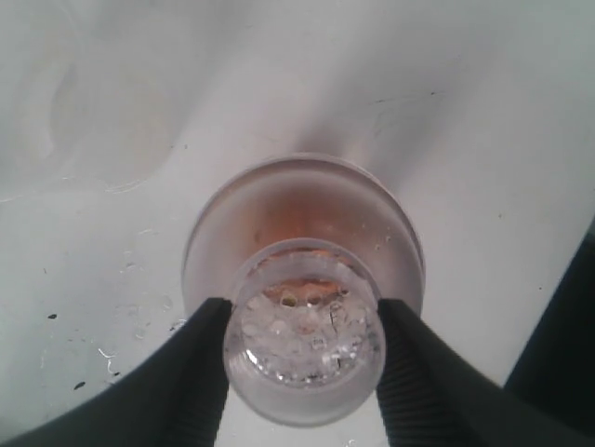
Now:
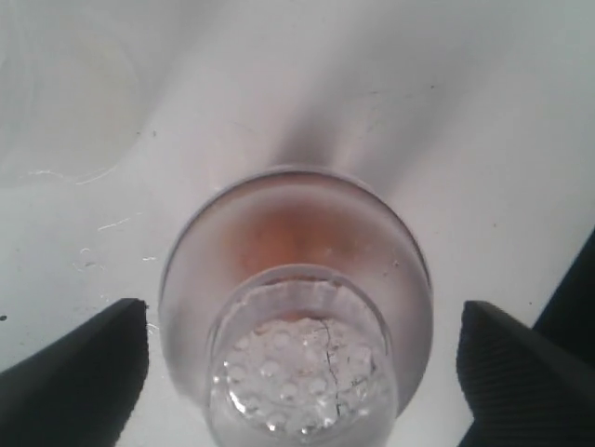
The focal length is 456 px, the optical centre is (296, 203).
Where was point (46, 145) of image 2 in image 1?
[91, 161]
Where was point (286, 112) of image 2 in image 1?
[301, 121]
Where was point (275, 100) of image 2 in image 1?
[290, 111]
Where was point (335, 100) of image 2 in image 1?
[344, 108]
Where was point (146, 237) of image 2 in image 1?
[179, 239]
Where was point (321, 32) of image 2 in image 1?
[329, 49]
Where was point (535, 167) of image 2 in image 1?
[533, 160]
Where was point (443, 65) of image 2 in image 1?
[442, 72]
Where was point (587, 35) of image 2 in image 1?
[574, 38]
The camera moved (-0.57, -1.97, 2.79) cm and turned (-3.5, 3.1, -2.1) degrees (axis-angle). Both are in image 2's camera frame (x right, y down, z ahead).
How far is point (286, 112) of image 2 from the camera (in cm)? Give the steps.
In image 1: (301, 121)
Lens distortion: small
Corrected for the turn = (301, 121) rotated by (3.5, -3.1, 2.1) degrees = (280, 92)
Shift in y = 92 - 112 = -20 px
Pixels from centre = 92 - 203 = -111 px
Depth = (focal length · move down - pixels from centre · move ahead) / shift = (456 · (-1.97) - (-111) · 2.79) / (-20) = (-898.32 - (-309.69)) / (-20) = -588.63 / (-20) = 29.4 cm
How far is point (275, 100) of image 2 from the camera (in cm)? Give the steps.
In image 1: (290, 111)
Lens distortion: small
Corrected for the turn = (290, 111) rotated by (3.5, -3.1, 2.1) degrees = (269, 81)
Shift in y = 81 - 100 = -19 px
Pixels from centre = 81 - 203 = -122 px
Depth = (focal length · move down - pixels from centre · move ahead) / shift = (456 · (-1.97) - (-122) · 2.79) / (-19) = (-898.32 - (-340.38)) / (-19) = -557.94 / (-19) = 29.4 cm
